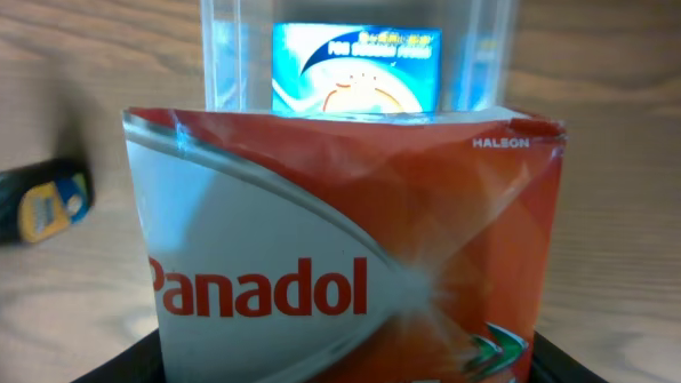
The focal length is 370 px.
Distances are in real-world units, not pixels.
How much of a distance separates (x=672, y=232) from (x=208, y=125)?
360 millimetres

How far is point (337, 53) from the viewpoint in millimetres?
227

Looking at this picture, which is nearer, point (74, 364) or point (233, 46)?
point (233, 46)

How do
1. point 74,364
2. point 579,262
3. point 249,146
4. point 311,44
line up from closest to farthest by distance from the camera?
1. point 249,146
2. point 311,44
3. point 579,262
4. point 74,364

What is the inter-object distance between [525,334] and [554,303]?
289mm

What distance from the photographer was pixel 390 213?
0.184 feet

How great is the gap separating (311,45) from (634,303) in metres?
0.327

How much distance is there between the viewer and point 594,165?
0.881 feet

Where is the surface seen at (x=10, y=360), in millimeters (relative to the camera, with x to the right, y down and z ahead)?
(-301, 155, 343)

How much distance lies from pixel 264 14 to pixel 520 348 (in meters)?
0.252

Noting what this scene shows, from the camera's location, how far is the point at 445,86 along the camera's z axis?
25.8 centimetres

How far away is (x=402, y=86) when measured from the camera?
231 mm

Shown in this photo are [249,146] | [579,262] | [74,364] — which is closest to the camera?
[249,146]

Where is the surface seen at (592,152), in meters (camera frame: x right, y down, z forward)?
(0.185, -0.029, 0.266)

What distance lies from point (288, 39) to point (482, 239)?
205 mm

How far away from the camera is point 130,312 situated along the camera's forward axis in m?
0.323

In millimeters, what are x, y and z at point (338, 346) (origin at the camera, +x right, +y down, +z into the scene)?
(0, 25, 59)

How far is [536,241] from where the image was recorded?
60 mm

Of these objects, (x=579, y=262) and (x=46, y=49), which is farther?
(x=579, y=262)

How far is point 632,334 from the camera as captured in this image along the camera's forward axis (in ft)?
1.008

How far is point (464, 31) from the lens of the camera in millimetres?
248

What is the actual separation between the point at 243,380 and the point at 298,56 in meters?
0.204
